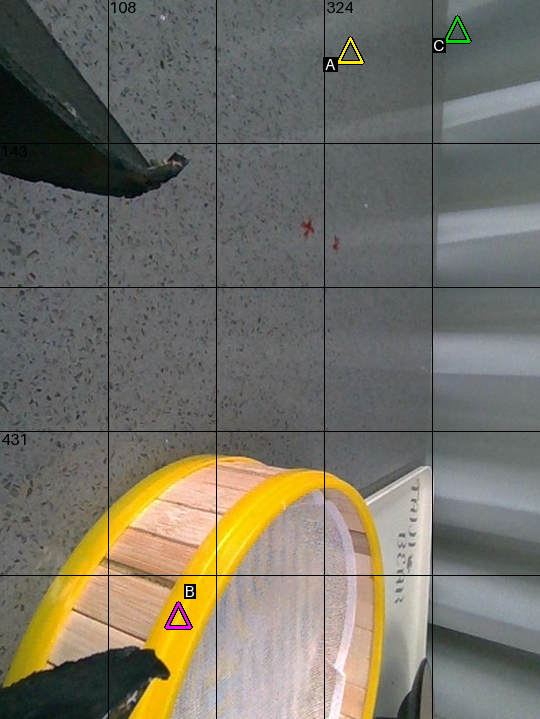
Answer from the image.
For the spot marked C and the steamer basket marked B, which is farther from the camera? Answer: The spot marked C, by depth.
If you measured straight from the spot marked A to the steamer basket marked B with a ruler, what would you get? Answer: That's roughly 41.6 centimetres.
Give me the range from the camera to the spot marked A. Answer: 42.2 centimetres.
